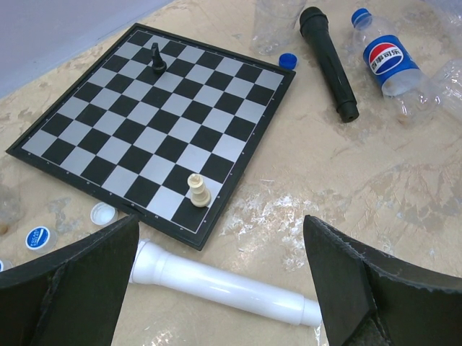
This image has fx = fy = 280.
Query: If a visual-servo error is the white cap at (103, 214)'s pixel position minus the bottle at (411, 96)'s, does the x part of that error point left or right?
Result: left
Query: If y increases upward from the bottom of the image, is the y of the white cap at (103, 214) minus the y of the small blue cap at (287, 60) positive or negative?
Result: negative
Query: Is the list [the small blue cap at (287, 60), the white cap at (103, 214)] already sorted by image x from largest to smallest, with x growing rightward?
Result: yes
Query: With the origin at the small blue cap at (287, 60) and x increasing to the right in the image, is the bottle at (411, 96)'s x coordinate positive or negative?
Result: positive
